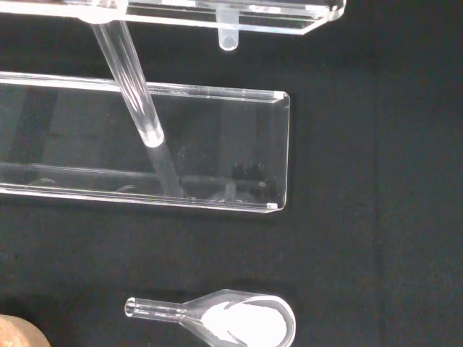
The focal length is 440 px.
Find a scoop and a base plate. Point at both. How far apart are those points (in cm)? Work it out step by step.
Scoop: pixel (231, 322), depth ≈ 27.5 cm
Base plate: pixel (239, 144), depth ≈ 33.0 cm
Difference in the image plane ≈ 11.5 cm
Depth difference = 33.0 − 27.5 = 5.5 cm
Distance = √(difference in the image plane² + depth difference²) = √(11.5² + 5.5²) = 12.7 cm
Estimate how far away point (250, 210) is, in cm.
31.1
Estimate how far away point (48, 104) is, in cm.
34.2
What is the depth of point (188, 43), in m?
0.365
